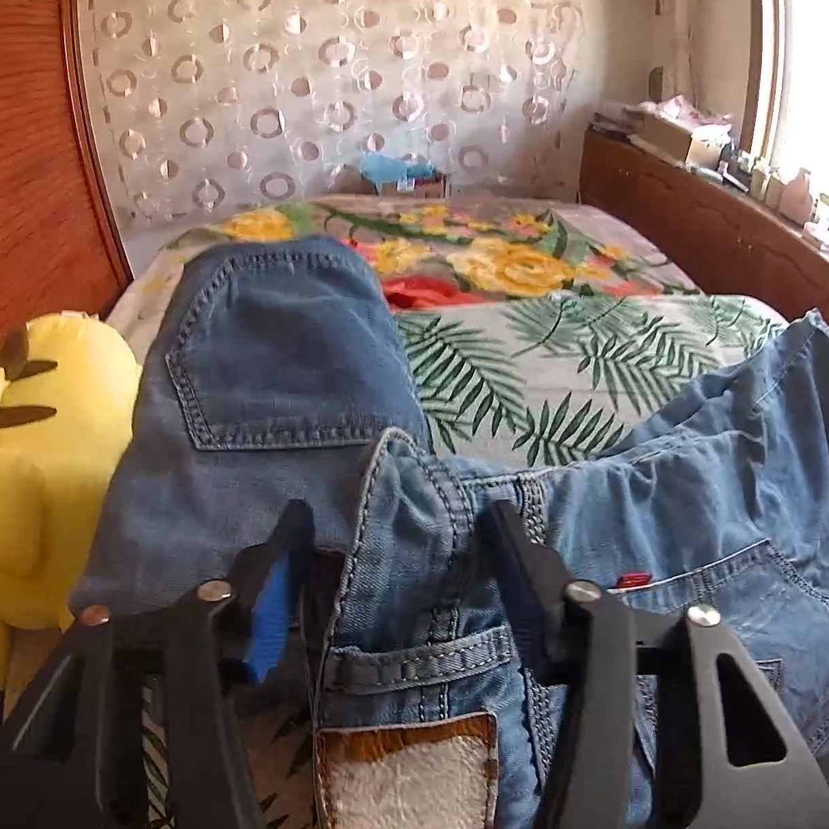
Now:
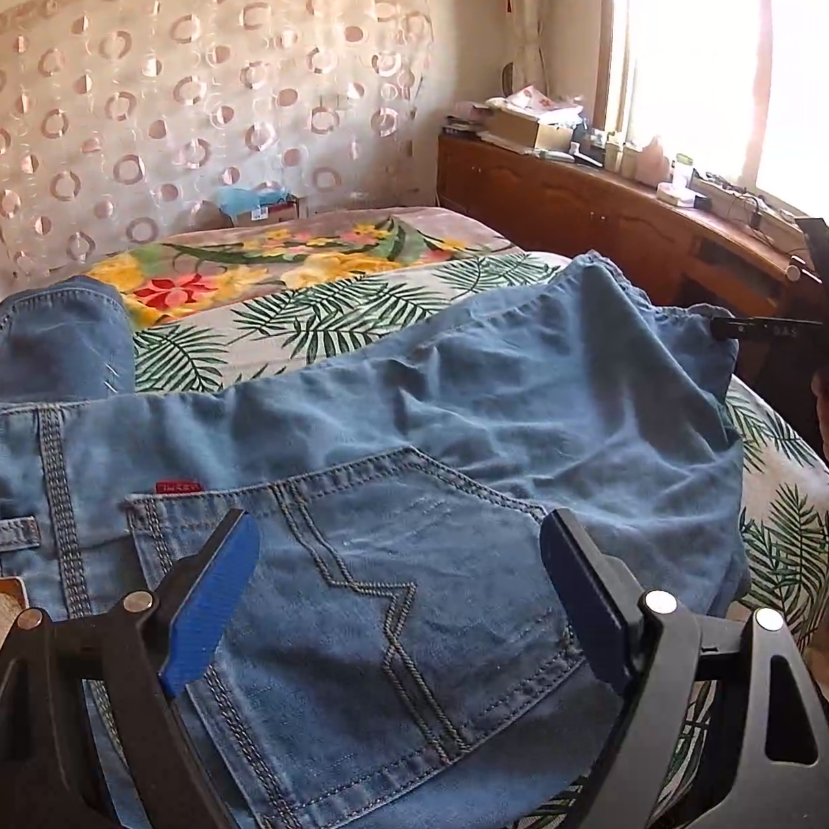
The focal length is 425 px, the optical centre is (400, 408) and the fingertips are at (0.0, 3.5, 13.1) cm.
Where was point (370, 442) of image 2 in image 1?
[736, 525]
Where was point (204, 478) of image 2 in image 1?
[648, 568]
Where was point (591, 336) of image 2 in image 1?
[828, 413]
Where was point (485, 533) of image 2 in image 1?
[808, 617]
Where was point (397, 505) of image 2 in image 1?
[762, 593]
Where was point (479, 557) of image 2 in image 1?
[808, 635]
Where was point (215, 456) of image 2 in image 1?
[648, 541]
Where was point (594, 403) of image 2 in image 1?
out of view
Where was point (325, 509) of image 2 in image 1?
[725, 596]
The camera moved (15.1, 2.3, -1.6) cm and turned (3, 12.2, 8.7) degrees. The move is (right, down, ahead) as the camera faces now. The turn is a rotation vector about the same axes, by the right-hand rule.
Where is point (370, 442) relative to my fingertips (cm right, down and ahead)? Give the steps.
Match in image 1: (736, 525)
Lens distortion: too large to triangulate
Estimated depth ≈ 20.9 cm
Right of the camera = (x − centre x) × depth ÷ focal length = (370 − 400) × 20.9 ÷ 425 = -1.5 cm
Down from the camera = (y − centre y) × depth ÷ focal length = (442 − 408) × 20.9 ÷ 425 = 1.7 cm
Offset = (right, down, depth) − fingertips = (-1.5, 1.7, 20.9) − (0.0, 3.5, 13.1) = (-1.5, -1.8, 7.8) cm
If I closed now, would that point be between the fingertips? no
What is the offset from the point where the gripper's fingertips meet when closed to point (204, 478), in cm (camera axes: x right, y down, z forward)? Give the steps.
Match in image 1: (648, 568)
Lens distortion: too large to triangulate
Estimated depth ≈ 16.8 cm
Right of the camera ≈ -8.5 cm
Down from the camera ≈ 3.0 cm
Offset = (right, down, depth) − fingertips = (-8.5, 3.0, 16.8) − (0.0, 3.5, 13.1) = (-8.5, -0.5, 3.7) cm
If I closed now, would that point be between the fingertips? no
